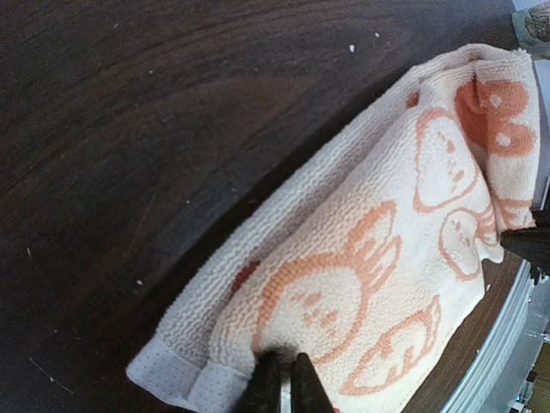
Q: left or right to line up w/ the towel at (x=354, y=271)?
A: right
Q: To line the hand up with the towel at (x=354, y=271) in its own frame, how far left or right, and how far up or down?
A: right by 0.9 inches and up by 1.3 inches
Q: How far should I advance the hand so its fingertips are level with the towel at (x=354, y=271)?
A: 0.5 inches
